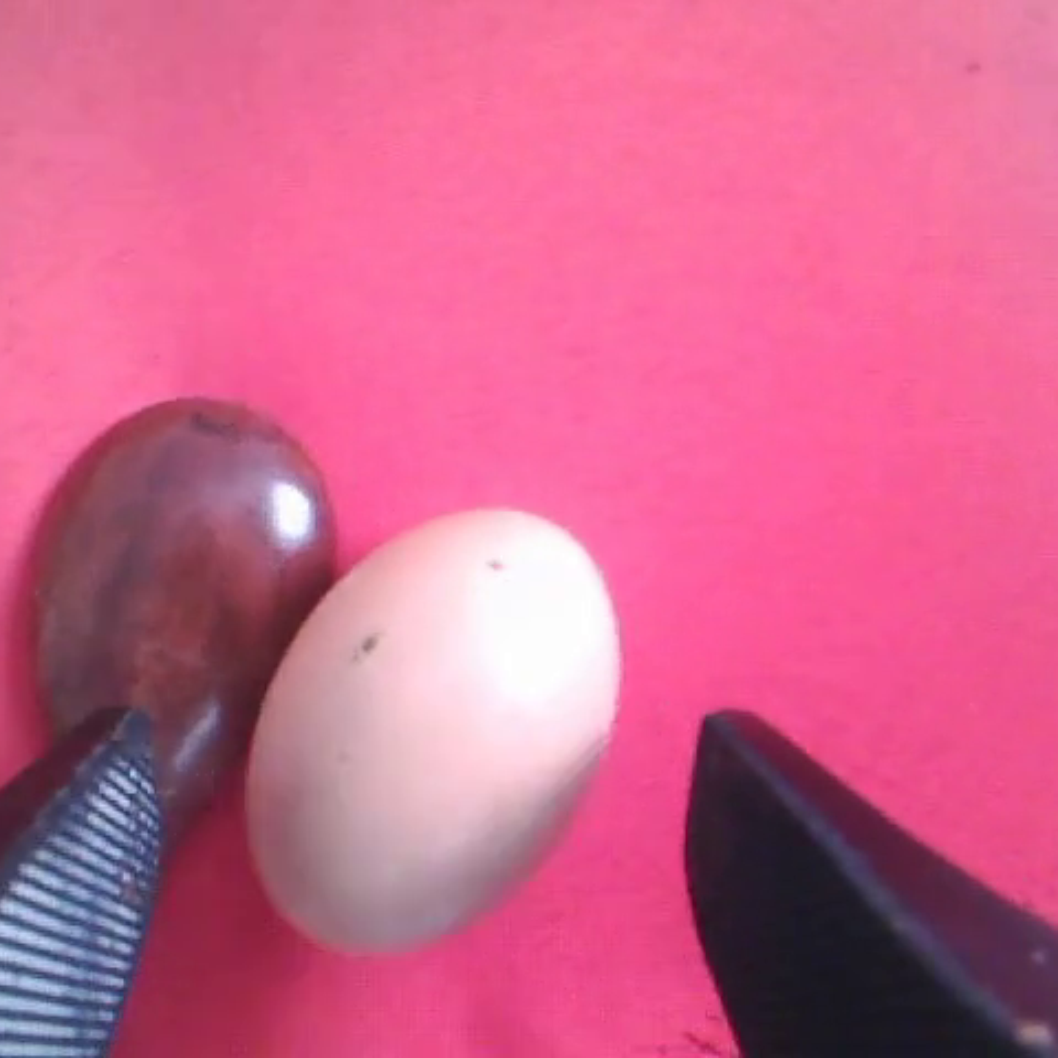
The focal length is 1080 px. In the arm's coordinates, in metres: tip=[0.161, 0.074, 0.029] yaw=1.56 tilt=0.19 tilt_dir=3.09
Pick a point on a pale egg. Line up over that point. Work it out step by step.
Pale egg: pixel (435, 715)
Going straight down, the gripper lands at: (433, 790)
Offset right in the image ≈ 0.000 m
Offset up in the image ≈ 0.009 m
Image right, in the arm's axes = (cos(yaw), sin(yaw)) = (cos(1.56), sin(1.56)) = (0.011, 1.000)
Image up, in the arm's axes = (-sin(yaw), cos(yaw)) = (-1.000, 0.011)
Move = offset right · image right + offset up · image up = 0.000 · (0.011, 1.000) + 0.009 · (-1.000, 0.011) = (-0.009, 0.000) m
Goal = tip + move = (0.161, 0.074) + (-0.009, 0.000) = (0.152, 0.074) m
Distance to move = √((-0.009)² + 0.000²) = 0.009 m
Lined up to begin with (within 0.02 m)? 0.009 < 0.02, so yes
